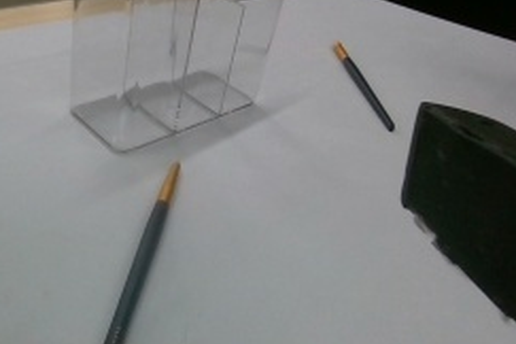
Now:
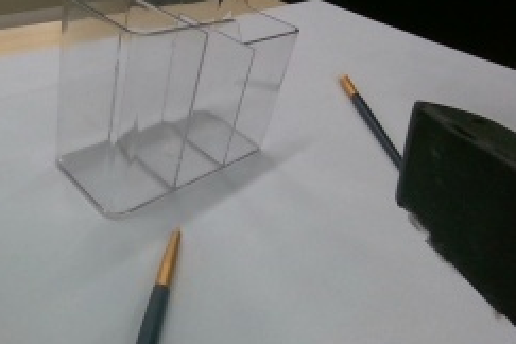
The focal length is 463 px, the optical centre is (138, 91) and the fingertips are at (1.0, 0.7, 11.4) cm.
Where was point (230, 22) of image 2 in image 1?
out of view
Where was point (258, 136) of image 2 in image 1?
[251, 92]
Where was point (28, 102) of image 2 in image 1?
[42, 65]
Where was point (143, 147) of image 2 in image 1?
[146, 92]
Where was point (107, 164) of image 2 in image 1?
[115, 111]
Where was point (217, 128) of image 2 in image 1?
[213, 84]
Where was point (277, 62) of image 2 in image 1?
[265, 21]
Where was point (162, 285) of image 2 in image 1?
[162, 201]
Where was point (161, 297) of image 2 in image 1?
[161, 210]
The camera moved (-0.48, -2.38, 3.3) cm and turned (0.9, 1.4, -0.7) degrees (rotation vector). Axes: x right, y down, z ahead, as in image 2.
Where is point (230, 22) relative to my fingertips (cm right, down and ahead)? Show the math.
In image 1: out of view, so can't triangulate
Depth by eye ≈ 21.8 cm
Right of the camera = (x − centre x) × depth ÷ focal length = (230 − 138) × 21.8 ÷ 463 = 4.3 cm
Down from the camera = (y − centre y) × depth ÷ focal length = (22 − 91) × 21.8 ÷ 463 = -3.2 cm
From the fingertips = (right, down, depth) − fingertips = (4.3, -3.2, 21.8) − (1.0, 0.7, 11.4) = (3.3, -3.9, 10.4) cm
Would the fingertips close on that exact spot? no
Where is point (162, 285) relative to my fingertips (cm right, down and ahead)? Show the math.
In image 1: (162, 201)
Lens distortion: small
Without the rotation = (162, 201) rotated by (-0.9, -1.4, 0.7) degrees = (149, 209)
Parallax in y = 209 − 285 = -76 px
Pixels from centre = 209 − 91 = 118 px
Depth = (focal length × move down − pixels from centre × move ahead) ÷ parallax = (463 × (-2.38) − 118 × 3.3) ÷ (-76) = (-1101.94 − 389.4) ÷ (-76) = -1491.34 ÷ (-76) = 19.6 cm
Right of the camera = (x − centre x) × depth ÷ focal length = (162 − 138) × 19.6 ÷ 463 = 1.0 cm
Down from the camera = (y − centre y) × depth ÷ focal length = (285 − 91) × 19.6 ÷ 463 = 8.2 cm
From the fingertips = (right, down, depth) − fingertips = (1.0, 8.2, 19.6) − (1.0, 0.7, 11.4) = (0.0, 7.5, 8.2) cm
Would the fingertips close on that exact spot? no
